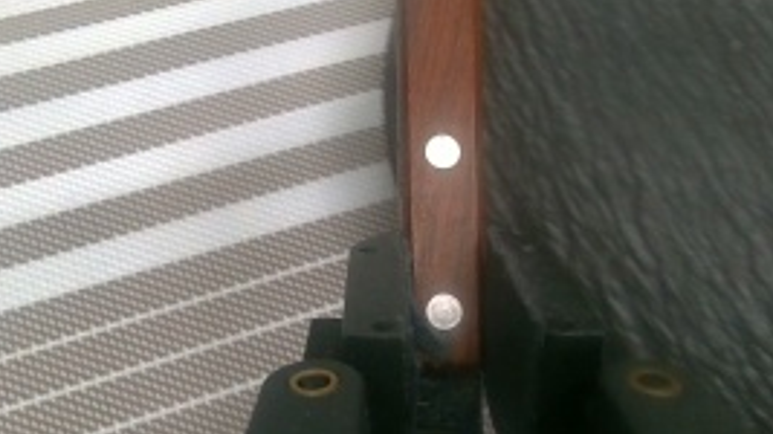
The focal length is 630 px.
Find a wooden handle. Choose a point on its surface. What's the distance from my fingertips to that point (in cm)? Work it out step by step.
Where the fingertips would meet: at (438, 289), depth ~ 11.2 cm
Wooden handle: at (438, 53), depth ~ 9.6 cm
Ahead = object depth - fingertip depth = 9.6 - 11.2 = -1.6 cm
Right of the fingertips ~ -0.1 cm
Down from the fingertips ~ -3.6 cm
Total distance = sqrt(ahead**2 + right**2 + down**2) = sqrt((-1.6)**2 + (-0.1)**2 + (-3.6)**2) = 3.9 cm
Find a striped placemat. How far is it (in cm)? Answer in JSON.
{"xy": [131, 73], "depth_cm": 18.1}
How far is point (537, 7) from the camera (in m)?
0.18
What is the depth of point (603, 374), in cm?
7.5
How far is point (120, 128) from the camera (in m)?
0.18
